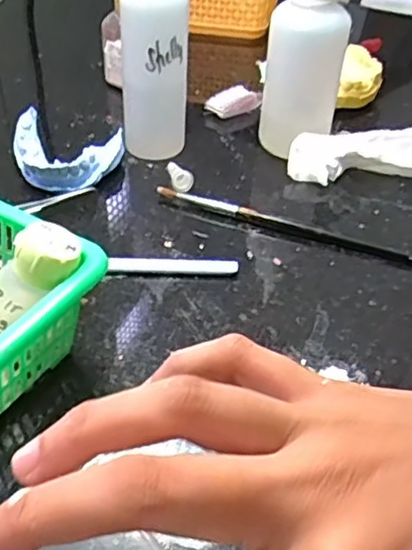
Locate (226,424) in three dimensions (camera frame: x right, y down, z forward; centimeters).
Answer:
(0.5, 3.7, 14.8)

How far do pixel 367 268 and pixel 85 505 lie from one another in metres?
0.240

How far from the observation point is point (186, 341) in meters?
0.297

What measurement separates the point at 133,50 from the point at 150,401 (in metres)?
0.269

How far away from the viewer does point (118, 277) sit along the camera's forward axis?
0.325m

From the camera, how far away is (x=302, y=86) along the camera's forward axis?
385 millimetres

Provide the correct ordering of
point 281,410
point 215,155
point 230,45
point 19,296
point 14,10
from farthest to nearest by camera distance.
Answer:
1. point 14,10
2. point 230,45
3. point 215,155
4. point 19,296
5. point 281,410

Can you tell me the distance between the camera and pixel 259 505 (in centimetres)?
14.0

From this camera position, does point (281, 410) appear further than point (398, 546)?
Yes

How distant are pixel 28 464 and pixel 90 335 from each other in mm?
144

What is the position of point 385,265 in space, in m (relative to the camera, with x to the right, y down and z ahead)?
(0.098, -0.004, 0.342)

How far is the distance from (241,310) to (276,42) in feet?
0.521

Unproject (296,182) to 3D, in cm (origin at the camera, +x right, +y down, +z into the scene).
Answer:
(5.7, -5.8, 40.0)

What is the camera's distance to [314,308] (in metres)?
0.314

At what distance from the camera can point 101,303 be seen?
310 millimetres

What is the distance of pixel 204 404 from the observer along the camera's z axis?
0.147 m

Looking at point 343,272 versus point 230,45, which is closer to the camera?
point 343,272

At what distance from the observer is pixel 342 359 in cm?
29.1

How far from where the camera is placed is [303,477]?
5.61 inches

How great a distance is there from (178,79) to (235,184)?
0.072 meters

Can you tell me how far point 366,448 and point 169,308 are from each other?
0.173 meters

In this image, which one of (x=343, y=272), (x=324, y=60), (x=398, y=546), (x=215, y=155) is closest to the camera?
(x=398, y=546)

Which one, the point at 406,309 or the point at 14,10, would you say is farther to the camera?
the point at 14,10
